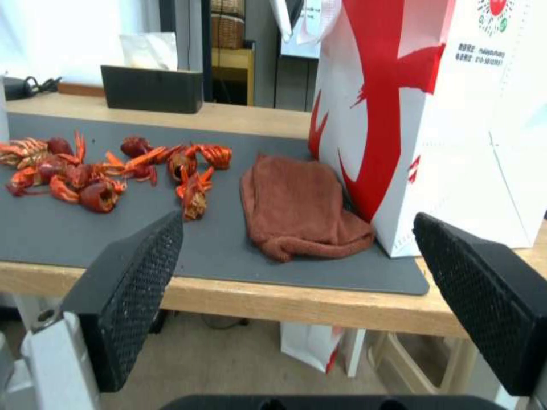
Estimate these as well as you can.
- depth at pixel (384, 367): 1174 mm
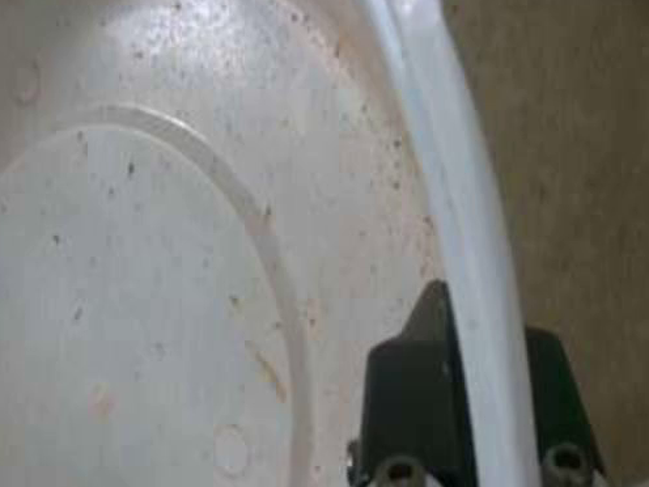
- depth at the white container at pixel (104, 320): 189 mm
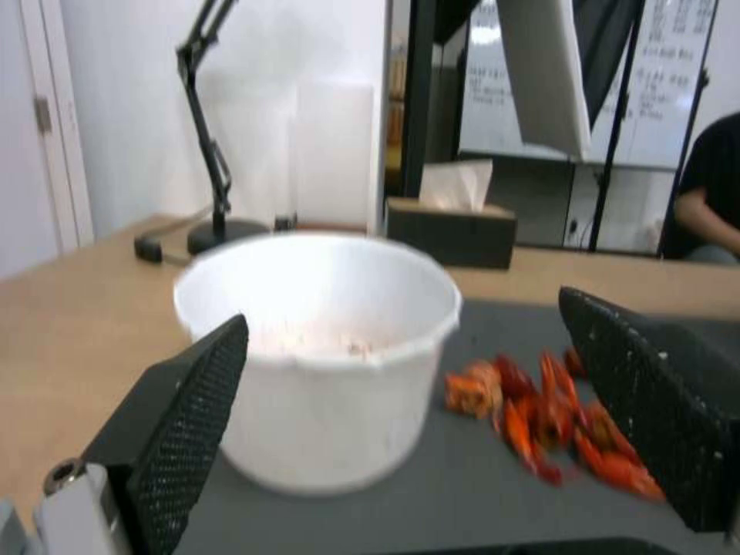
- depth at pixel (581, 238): 2892 mm
